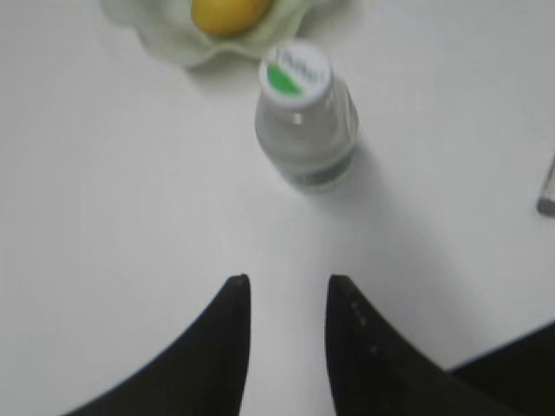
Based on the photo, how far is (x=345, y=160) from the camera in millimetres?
274

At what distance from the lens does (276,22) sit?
0.364m

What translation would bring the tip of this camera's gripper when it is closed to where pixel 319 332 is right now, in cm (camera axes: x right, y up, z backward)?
(2.9, -7.2, -19.6)

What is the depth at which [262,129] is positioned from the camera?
0.231 m

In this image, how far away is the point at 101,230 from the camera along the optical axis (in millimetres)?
352

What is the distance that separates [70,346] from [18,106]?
0.214 m

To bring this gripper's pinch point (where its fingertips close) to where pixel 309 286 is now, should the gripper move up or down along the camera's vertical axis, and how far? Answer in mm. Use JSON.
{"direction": "down", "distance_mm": 39}

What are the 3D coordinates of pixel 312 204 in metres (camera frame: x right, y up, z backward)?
(0.028, -0.010, -0.333)

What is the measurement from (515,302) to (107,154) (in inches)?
13.26

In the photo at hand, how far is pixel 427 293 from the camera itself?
1.024 feet

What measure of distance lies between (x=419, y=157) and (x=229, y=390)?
0.278 metres

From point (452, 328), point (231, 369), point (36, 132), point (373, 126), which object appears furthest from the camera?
point (36, 132)

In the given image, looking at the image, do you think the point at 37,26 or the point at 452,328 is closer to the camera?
the point at 452,328

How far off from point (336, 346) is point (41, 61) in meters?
0.398

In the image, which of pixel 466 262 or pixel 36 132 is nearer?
pixel 466 262

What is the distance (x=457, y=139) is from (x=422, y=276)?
0.107 m

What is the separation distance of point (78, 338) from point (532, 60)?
0.414 metres

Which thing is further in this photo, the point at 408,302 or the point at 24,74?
the point at 24,74

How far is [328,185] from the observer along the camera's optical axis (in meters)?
0.319

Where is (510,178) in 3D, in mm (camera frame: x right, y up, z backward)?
(173, 10, -319)

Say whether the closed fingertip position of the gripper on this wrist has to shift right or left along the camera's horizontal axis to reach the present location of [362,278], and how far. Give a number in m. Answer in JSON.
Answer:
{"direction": "right", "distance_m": 0.061}

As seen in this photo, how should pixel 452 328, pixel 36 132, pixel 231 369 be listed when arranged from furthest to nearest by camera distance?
pixel 36 132
pixel 452 328
pixel 231 369

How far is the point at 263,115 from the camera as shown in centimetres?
22.3

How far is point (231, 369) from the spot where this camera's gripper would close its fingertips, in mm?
34

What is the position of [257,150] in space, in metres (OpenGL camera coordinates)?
(-0.017, 0.035, -0.347)

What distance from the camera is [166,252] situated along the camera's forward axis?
34.1cm

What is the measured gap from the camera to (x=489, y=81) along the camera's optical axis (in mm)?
333
